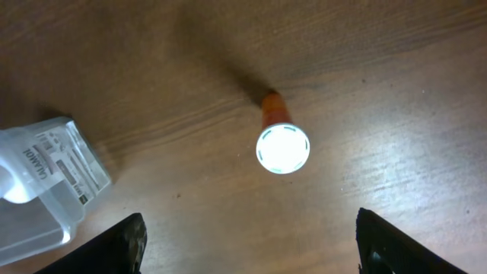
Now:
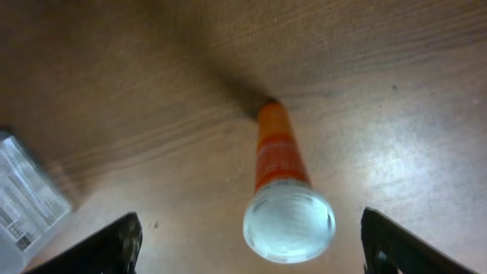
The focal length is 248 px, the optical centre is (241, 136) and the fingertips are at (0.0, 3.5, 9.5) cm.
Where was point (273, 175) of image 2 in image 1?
[273, 122]
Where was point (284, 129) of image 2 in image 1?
[281, 105]
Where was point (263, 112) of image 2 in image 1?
[266, 99]
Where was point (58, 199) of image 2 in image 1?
[103, 172]
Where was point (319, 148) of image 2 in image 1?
[310, 128]
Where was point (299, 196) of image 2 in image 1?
[288, 128]
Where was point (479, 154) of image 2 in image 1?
[429, 132]
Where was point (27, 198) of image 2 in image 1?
[83, 167]
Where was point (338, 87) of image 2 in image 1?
[321, 81]
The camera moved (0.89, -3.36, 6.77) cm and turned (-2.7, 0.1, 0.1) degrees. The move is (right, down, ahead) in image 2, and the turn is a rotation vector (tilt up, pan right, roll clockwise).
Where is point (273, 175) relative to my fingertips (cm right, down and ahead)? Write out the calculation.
Same point in image 1: (273, 122)
Lens distortion: small
Without the rotation = (273, 122) rotated by (2.7, -0.1, -0.1) degrees = (273, 110)
Shift in y = 110 - 175 = -65 px
Pixels from centre = 110 - 136 = -26 px
Depth = (focal length * move down - pixels from centre * move ahead) / shift = (248 * (-3.36) - (-26) * 6.77) / (-65) = (-833.28 - (-176.02)) / (-65) = -657.26 / (-65) = 10.1 cm
Right of the camera = (x - centre x) * depth / focal length = (273 - 241) * 10.1 / 248 = 1.3 cm
Down from the camera = (y - centre y) * depth / focal length = (175 - 136) * 10.1 / 248 = 1.6 cm
From the fingertips = (right, down, depth) - fingertips = (1.3, 1.6, 10.1) - (0.0, 3.5, 9.5) = (1.3, -1.9, 0.6) cm
Between the fingers? maybe
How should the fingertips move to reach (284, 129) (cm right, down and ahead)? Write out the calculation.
Same point in image 1: (281, 105)
Lens distortion: small
Without the rotation = (281, 105) rotated by (2.7, -0.1, -0.1) degrees = (281, 93)
Shift in y = 93 - 129 = -36 px
Pixels from centre = 93 - 136 = -43 px
Depth = (focal length * move down - pixels from centre * move ahead) / shift = (248 * (-3.36) - (-43) * 6.77) / (-36) = (-833.28 - (-291.11)) / (-36) = -542.17 / (-36) = 15.1 cm
Right of the camera = (x - centre x) * depth / focal length = (284 - 241) * 15.1 / 248 = 2.6 cm
Down from the camera = (y - centre y) * depth / focal length = (129 - 136) * 15.1 / 248 = -0.4 cm
From the fingertips = (right, down, depth) - fingertips = (2.6, -0.4, 15.1) - (0.0, 3.5, 9.5) = (2.6, -3.9, 5.6) cm
Between the fingers? no
